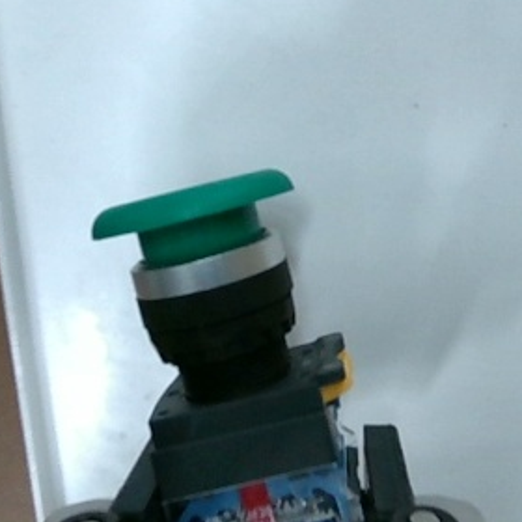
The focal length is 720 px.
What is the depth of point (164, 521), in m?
0.13
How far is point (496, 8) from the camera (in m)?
0.22
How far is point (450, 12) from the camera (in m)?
0.22
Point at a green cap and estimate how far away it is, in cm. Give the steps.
Location: (211, 219)
Edges: (186, 188), (204, 257)
Apparent span = √((204 - 186)² + (257 - 188)²) = 71 px
Actual span ≈ 1.3 cm
Depth = focal length · actual span / apparent span = 720 · 1.3 / 71 = 13.2 cm
